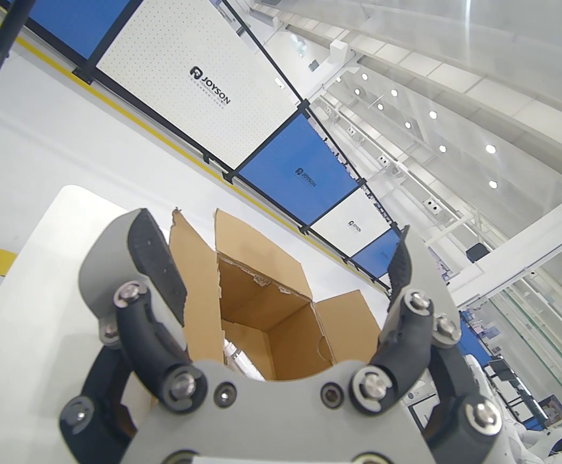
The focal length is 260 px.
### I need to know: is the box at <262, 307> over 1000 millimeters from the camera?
nope

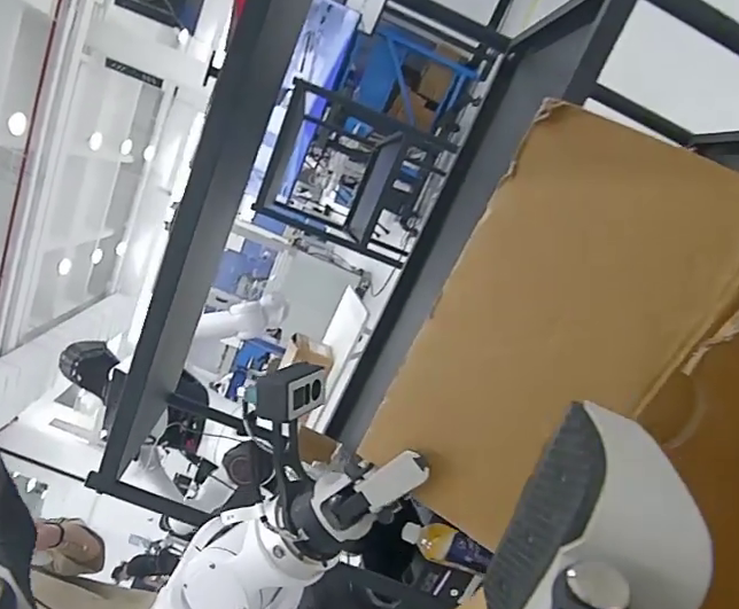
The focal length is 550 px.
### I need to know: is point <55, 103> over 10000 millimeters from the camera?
nope

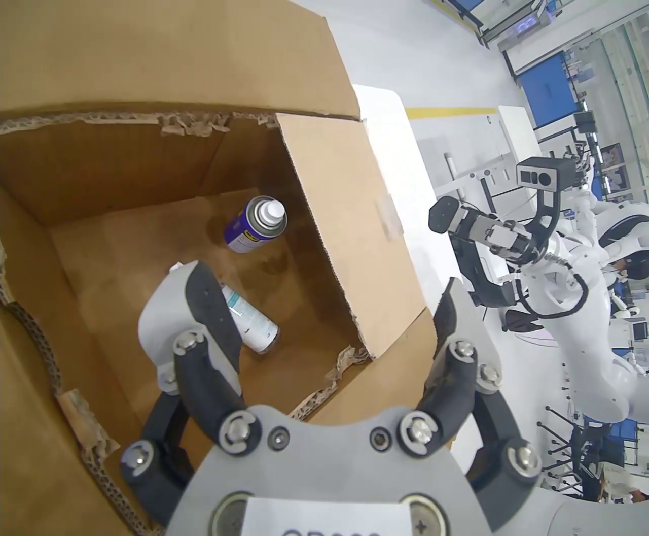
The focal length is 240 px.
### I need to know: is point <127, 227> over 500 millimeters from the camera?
nope

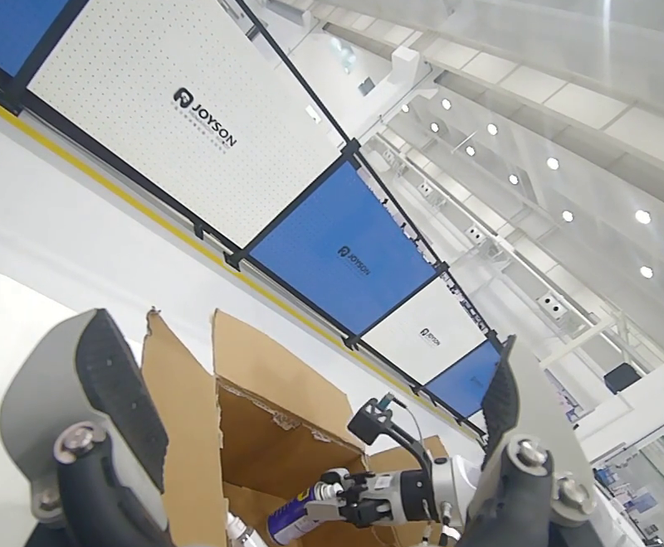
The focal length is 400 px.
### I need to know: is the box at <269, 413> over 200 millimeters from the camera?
yep

